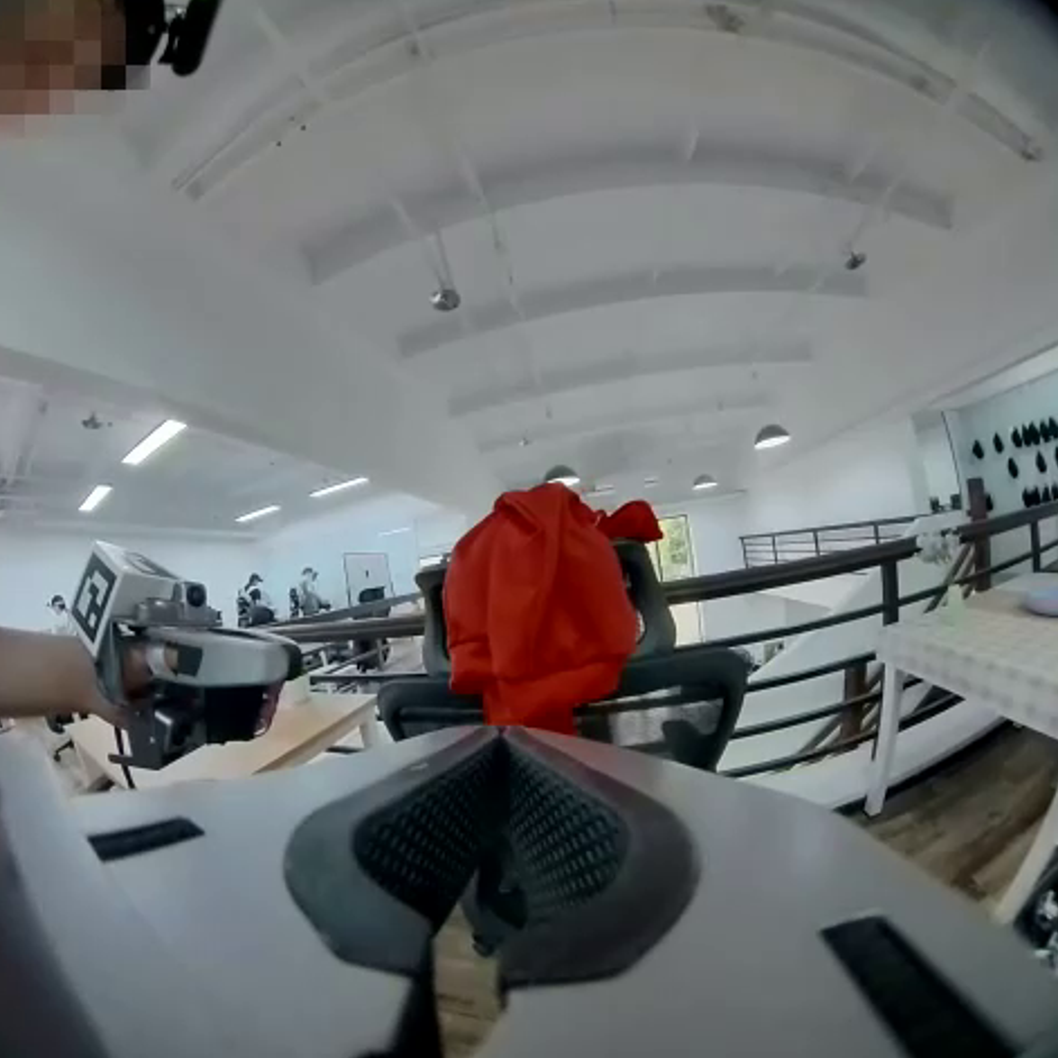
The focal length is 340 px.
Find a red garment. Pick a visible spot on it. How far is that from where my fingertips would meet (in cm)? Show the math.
Where the fingertips would meet: at (486, 723), depth: about 10.7 cm
Red garment: at (542, 625), depth: about 25.8 cm
Ahead = object depth - fingertip depth = 25.8 - 10.7 = 15.1 cm
Right of the fingertips: about 3.4 cm
Down from the fingertips: about -0.5 cm
Total distance = sqrt(ahead^2 + right^2 + down^2) = sqrt(15.1^2 + 3.4^2 + (-0.5)^2) = 15.5 cm
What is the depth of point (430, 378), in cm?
379.7
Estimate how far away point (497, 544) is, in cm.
29.8
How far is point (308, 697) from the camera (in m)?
1.202
